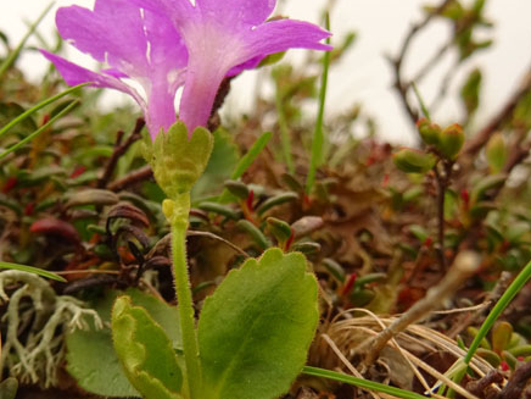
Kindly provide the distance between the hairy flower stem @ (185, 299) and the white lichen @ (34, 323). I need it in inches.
I'd say 1.1 inches.
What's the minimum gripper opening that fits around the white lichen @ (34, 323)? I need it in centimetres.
Looks like 1.5 centimetres.
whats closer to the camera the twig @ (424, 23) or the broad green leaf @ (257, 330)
Pretty sure it's the broad green leaf.
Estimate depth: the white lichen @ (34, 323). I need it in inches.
Roughly 3.7 inches from the viewpoint.
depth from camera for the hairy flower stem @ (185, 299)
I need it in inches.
2.9 inches or so.
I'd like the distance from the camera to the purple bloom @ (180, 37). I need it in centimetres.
Its depth is about 7.9 centimetres.
